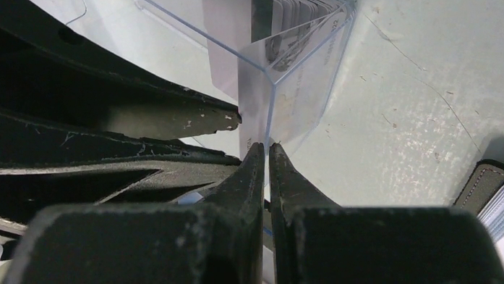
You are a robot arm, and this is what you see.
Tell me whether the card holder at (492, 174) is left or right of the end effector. Right
